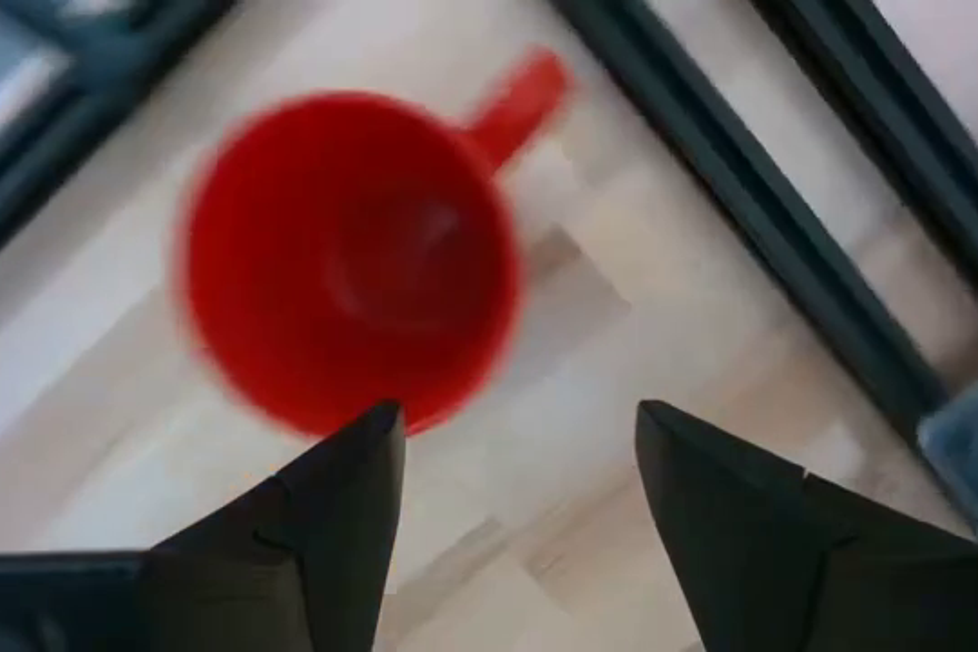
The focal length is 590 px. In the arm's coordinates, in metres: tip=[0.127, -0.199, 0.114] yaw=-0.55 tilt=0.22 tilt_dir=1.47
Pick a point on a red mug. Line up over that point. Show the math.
Red mug: at (352, 278)
Going straight down, the gripper lands at: (539, 321)
Error right in the picture ≈ -0.070 m
Error up in the picture ≈ 0.017 m
Picture right, in the arm's axes = (cos(yaw), sin(yaw)) = (cos(-0.55), sin(-0.55)) = (0.853, -0.523)
Picture up, in the arm's axes = (-sin(yaw), cos(yaw)) = (0.523, 0.853)
Move = error right × picture right + error up × picture up = -0.070 × (0.853, -0.523) + 0.017 × (0.523, 0.853) = (-0.051, 0.051) m
Goal = tip + move = (0.127, -0.199) + (-0.051, 0.051) = (0.076, -0.148) m
Length of the move = √((-0.051)² + 0.051²) = 0.072 m
Lined up before moving (within 0.02 m)? 0.072 ≥ 0.02, so no
